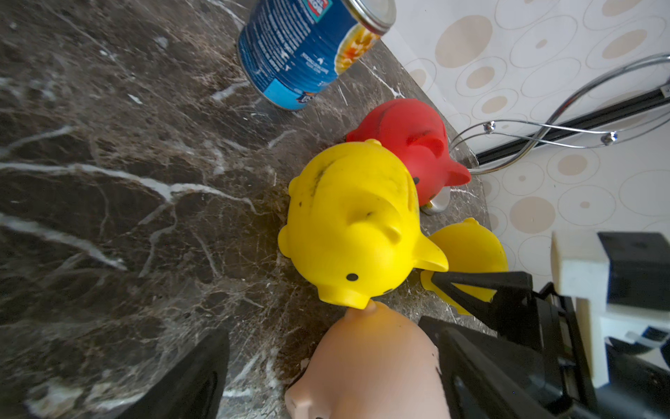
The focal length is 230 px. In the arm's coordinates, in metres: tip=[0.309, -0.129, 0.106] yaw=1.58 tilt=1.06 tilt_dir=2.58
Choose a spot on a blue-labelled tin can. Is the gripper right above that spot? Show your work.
Blue-labelled tin can: at (301, 41)
Going straight down, the gripper lands at: (235, 325)
Gap right in the image ≈ -0.005 m, after correcting for the viewing angle (in raw pixels, the point is right of the landing spot)
Gap up in the image ≈ 0.181 m
Image right, in the arm's axes = (cos(yaw), sin(yaw)) = (cos(1.58), sin(1.58)) = (-0.009, 1.000)
Image up, in the arm's axes = (-sin(yaw), cos(yaw)) = (-1.000, -0.009)
Move = gap right × image right + gap up × image up = -0.005 × (-0.009, 1.000) + 0.181 × (-1.000, -0.009) = (-0.181, -0.007) m
New position = tip + move = (0.309, -0.129) + (-0.181, -0.007) = (0.128, -0.136) m
Length of the move = √((-0.181)² + (-0.007)²) = 0.181 m
Lined up (within 0.02 m)? 0.181 ≥ 0.02, so no
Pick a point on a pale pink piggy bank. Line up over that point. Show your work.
Pale pink piggy bank: at (371, 376)
Going straight down, the gripper lands at: (235, 325)
Gap right in the image ≈ 0.055 m
Gap up in the image ≈ -0.025 m
Image right, in the arm's axes = (cos(yaw), sin(yaw)) = (cos(1.58), sin(1.58)) = (-0.009, 1.000)
Image up, in the arm's axes = (-sin(yaw), cos(yaw)) = (-1.000, -0.009)
Move = gap right × image right + gap up × image up = 0.055 × (-0.009, 1.000) + (-0.025) × (-1.000, -0.009) = (0.025, 0.055) m
New position = tip + move = (0.309, -0.129) + (0.025, 0.055) = (0.334, -0.074) m
Length of the move = √(0.025² + 0.055²) = 0.060 m
Lined up to begin with (within 0.02 m)? 0.060 ≥ 0.02, so no
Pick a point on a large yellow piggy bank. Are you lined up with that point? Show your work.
Large yellow piggy bank: at (354, 243)
Going straight down, the gripper lands at: (235, 325)
Gap right in the image ≈ 0.029 m
Gap up in the image ≈ 0.044 m
Image right, in the arm's axes = (cos(yaw), sin(yaw)) = (cos(1.58), sin(1.58)) = (-0.009, 1.000)
Image up, in the arm's axes = (-sin(yaw), cos(yaw)) = (-1.000, -0.009)
Move = gap right × image right + gap up × image up = 0.029 × (-0.009, 1.000) + 0.044 × (-1.000, -0.009) = (-0.044, 0.029) m
New position = tip + move = (0.309, -0.129) + (-0.044, 0.029) = (0.265, -0.100) m
Length of the move = √((-0.044)² + 0.029²) = 0.053 m
Lined up (within 0.02 m)? 0.053 ≥ 0.02, so no
